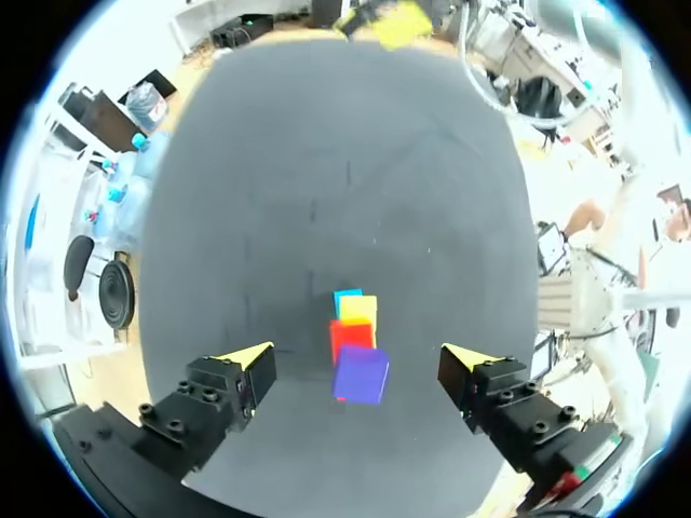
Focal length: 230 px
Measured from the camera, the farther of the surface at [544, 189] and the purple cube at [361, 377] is the surface at [544, 189].
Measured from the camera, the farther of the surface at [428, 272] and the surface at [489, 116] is the surface at [489, 116].
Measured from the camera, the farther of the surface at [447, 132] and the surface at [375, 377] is the surface at [447, 132].
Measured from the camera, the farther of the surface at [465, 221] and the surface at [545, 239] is the surface at [545, 239].
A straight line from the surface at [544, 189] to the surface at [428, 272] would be 69.2 inches long.
